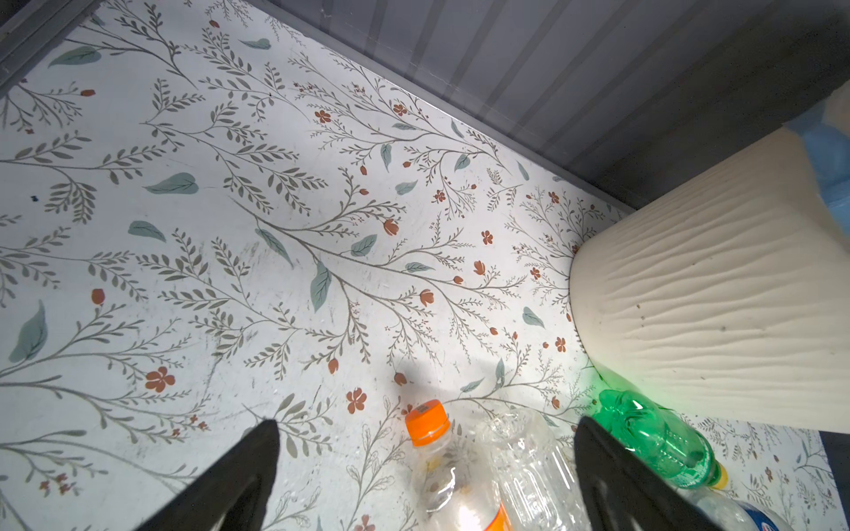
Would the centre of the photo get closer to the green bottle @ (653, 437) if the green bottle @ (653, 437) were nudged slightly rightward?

No

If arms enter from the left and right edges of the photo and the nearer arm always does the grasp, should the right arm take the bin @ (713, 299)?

Yes

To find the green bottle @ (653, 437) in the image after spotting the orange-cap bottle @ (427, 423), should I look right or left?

Right

